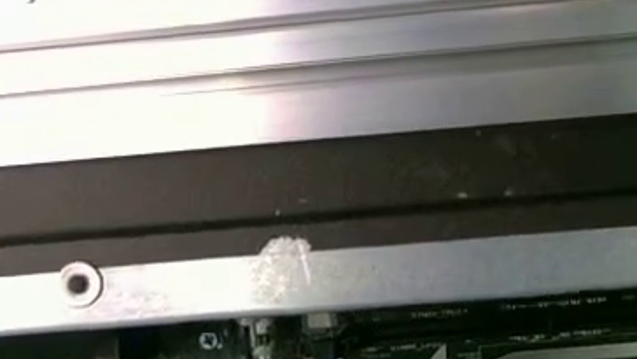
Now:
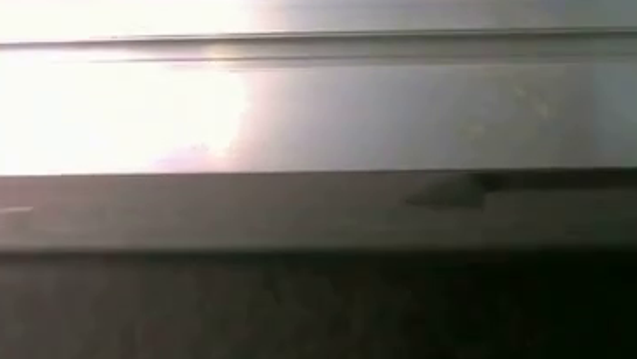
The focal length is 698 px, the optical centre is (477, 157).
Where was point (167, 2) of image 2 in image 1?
[339, 32]
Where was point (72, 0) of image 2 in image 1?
[262, 36]
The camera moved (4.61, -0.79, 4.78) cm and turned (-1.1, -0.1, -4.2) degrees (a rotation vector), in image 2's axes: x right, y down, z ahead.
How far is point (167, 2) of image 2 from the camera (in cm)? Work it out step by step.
In image 1: (339, 32)
Lens distortion: small
With the camera's turn undone = (339, 32) rotated by (1.1, 0.1, 4.2) degrees = (350, 8)
Shift in x = 350 − 167 = 183 px
Pixels from centre = 350 − 477 = -127 px
Depth = (focal length × move right − pixels from centre × move ahead) ÷ shift = (698 × 4.61 − (-127) × 4.78) ÷ 183 = (3217.78 − (-607.06)) ÷ 183 = 3824.84 ÷ 183 = 20.9 cm
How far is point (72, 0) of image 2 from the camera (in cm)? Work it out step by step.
In image 1: (262, 36)
Lens distortion: small
With the camera's turn undone = (262, 36) rotated by (1.1, 0.1, 4.2) degrees = (272, 7)
Shift in x = 272 − 72 = 200 px
Pixels from centre = 272 − 477 = -205 px
Depth = (focal length × move right − pixels from centre × move ahead) ÷ shift = (698 × 4.61 − (-205) × 4.78) ÷ 200 = (3217.78 − (-979.9)) ÷ 200 = 4197.68 ÷ 200 = 21.0 cm
